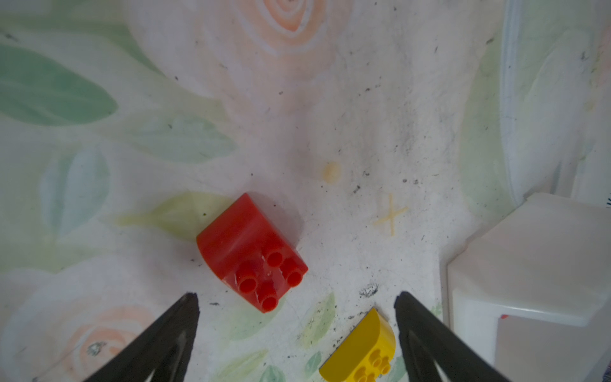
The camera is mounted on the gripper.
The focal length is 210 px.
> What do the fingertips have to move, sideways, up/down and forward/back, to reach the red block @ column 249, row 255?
2.2 cm left, 1.5 cm up, 1.4 cm forward.
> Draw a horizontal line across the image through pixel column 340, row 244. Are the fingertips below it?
Yes.
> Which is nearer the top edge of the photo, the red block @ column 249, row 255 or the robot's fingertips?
The red block @ column 249, row 255.
